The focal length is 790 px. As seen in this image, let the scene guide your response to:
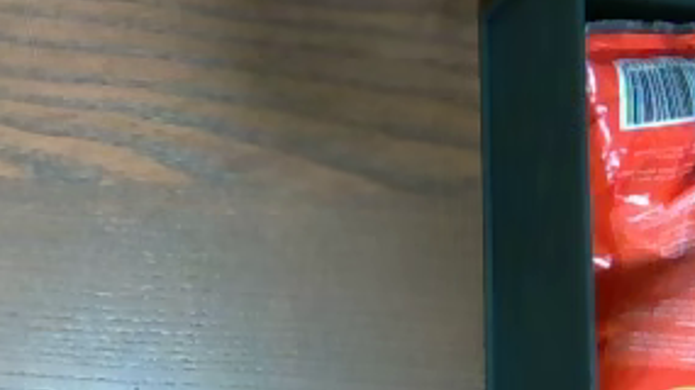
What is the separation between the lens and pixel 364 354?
29.4 centimetres

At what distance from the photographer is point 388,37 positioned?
0.30 metres

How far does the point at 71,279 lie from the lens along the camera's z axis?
0.920 ft

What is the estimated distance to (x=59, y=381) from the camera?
0.910ft

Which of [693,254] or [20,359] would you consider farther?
[20,359]

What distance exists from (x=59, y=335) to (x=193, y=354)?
4.9cm

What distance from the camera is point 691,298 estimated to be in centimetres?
24.5

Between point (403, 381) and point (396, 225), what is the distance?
57 millimetres

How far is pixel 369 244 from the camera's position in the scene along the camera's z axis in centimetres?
29.7

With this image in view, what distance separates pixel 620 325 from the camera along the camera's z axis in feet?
0.82

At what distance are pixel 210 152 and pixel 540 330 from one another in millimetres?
130

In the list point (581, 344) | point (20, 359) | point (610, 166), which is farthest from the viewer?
point (20, 359)

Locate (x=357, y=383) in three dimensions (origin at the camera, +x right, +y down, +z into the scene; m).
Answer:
(0.003, 0.069, 0.293)

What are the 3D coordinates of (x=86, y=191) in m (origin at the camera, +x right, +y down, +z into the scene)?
(-0.096, -0.001, 0.283)

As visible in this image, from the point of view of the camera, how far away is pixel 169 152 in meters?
0.29

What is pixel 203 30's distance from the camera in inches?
11.56

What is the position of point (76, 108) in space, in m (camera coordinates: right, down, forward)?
(-0.101, -0.032, 0.285)

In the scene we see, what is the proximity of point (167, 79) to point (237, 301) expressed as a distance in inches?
3.40

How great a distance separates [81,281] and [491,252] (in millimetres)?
150

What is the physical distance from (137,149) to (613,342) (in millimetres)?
173

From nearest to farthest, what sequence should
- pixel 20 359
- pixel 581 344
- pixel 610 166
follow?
pixel 581 344
pixel 610 166
pixel 20 359

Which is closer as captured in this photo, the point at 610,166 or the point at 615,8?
the point at 610,166

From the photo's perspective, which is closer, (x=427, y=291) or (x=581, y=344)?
(x=581, y=344)
